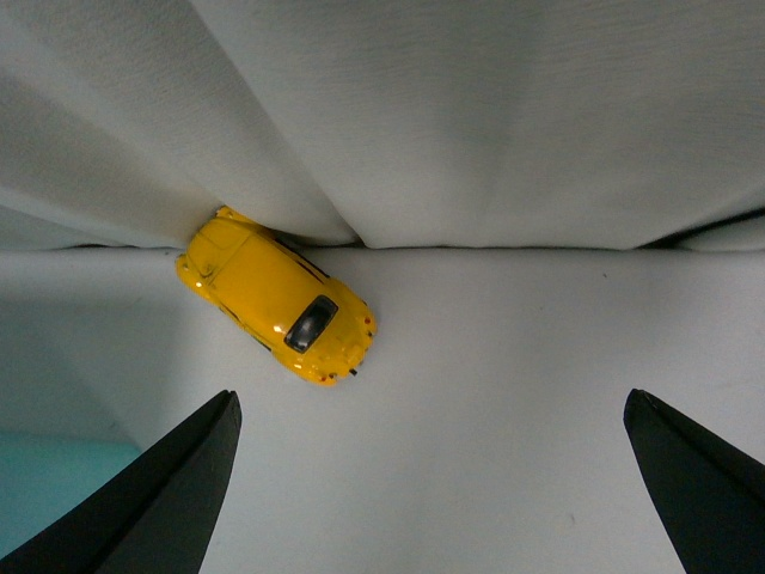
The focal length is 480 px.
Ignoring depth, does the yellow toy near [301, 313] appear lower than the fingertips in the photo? No.
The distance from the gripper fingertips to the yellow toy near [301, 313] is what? It's 12 centimetres.
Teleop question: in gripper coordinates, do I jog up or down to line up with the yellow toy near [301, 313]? Go down.
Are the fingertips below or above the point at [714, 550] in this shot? In the shot, the fingertips are above the point at [714, 550].
